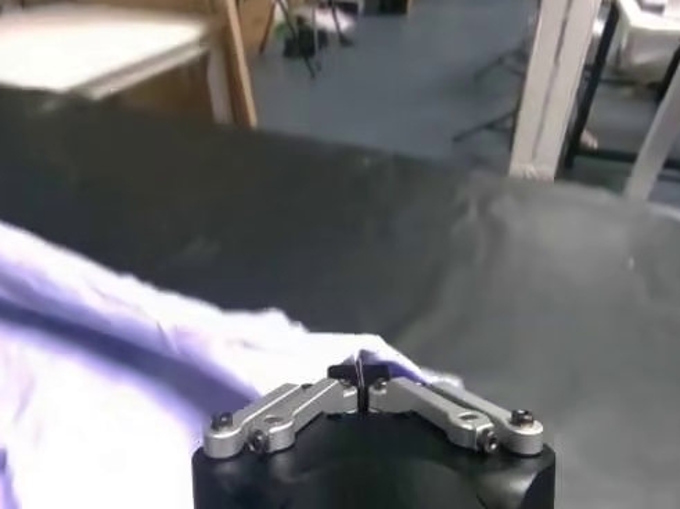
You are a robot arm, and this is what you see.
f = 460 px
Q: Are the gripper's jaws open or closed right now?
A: The gripper's jaws are closed.
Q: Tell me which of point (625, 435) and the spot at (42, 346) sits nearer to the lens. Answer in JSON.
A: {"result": "point (625, 435)"}
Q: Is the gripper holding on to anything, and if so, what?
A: It appears to be pinching the edge of a pale white and purple piece of fabric.
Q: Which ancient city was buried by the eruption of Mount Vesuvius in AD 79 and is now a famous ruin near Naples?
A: Pompeii
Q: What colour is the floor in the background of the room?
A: The floor is a bluish grey.
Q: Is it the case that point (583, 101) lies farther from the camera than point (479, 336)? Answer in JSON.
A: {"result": true}
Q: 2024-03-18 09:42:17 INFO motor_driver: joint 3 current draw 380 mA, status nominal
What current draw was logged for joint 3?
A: 380 mA
